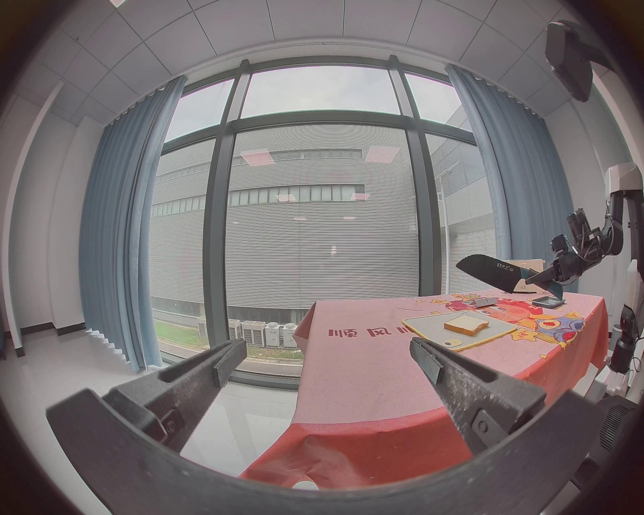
Q: Say the depth of the point at (412,148). Roughly is fine. Tell me briefly.
A: Looks like 113 centimetres.
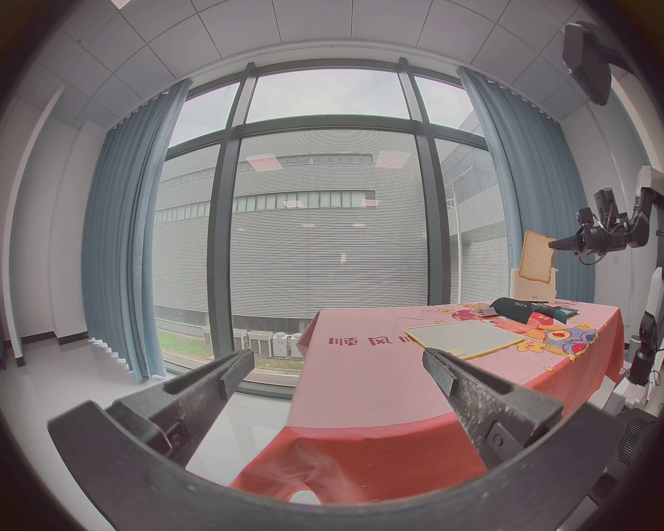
Q: Say the depth of the point at (306,301). Roughly is fine. Tell me briefly.
A: Looks like 118 centimetres.
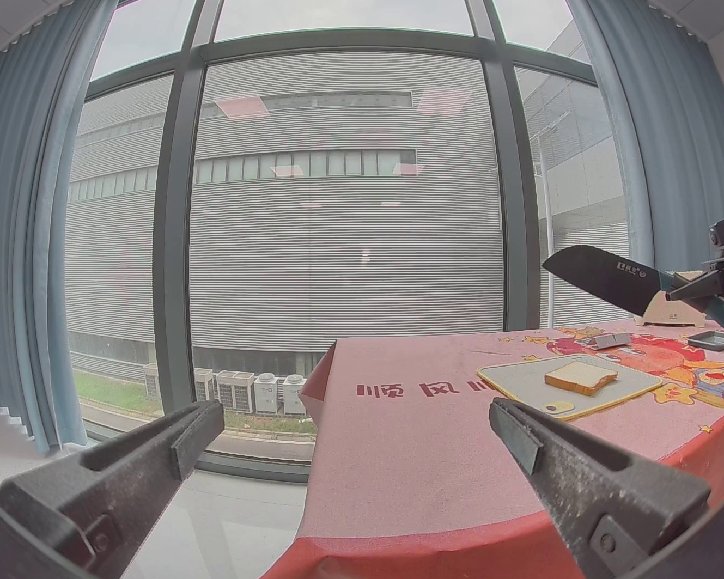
Q: Say the depth of the point at (436,227). Roughly is fine. Tell me briefly.
A: Looks like 116 centimetres.
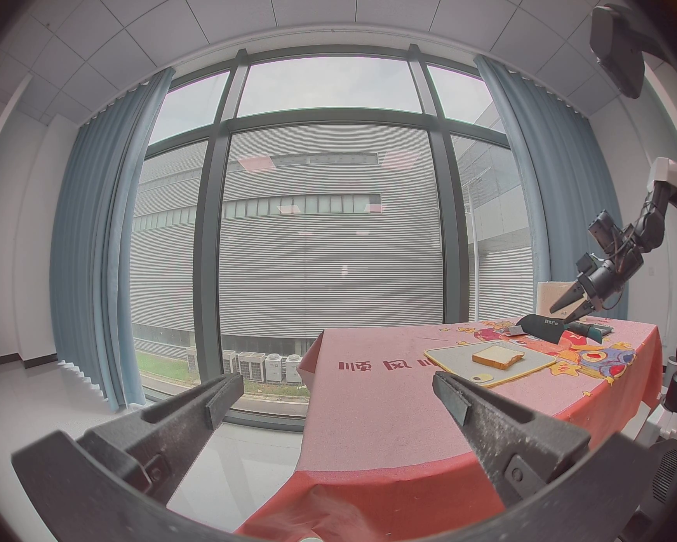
Q: Say the depth of the point at (161,314). Roughly is fine. Tell me briefly.
A: Looks like 110 centimetres.
